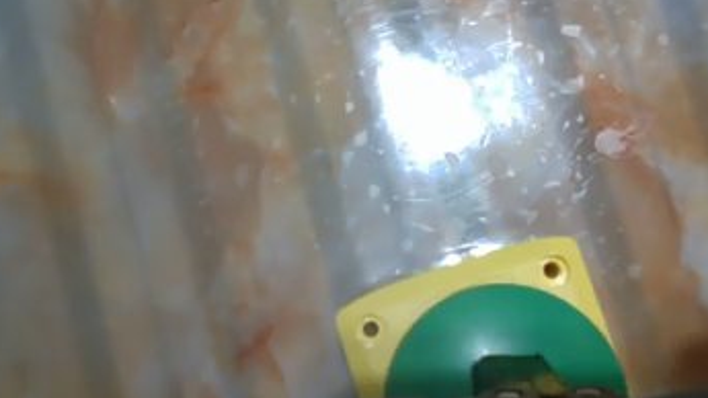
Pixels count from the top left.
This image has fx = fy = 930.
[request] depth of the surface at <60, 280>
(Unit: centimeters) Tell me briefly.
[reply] Looking through the camera, the surface at <60, 280> is about 33 centimeters away.
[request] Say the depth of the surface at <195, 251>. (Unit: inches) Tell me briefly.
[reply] The camera sees the surface at <195, 251> at a depth of 13 inches.
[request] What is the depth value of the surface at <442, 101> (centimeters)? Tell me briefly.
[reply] The surface at <442, 101> appears at a camera distance of 32 centimeters.
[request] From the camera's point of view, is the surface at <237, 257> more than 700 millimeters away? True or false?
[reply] False
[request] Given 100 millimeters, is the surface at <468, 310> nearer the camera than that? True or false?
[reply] False
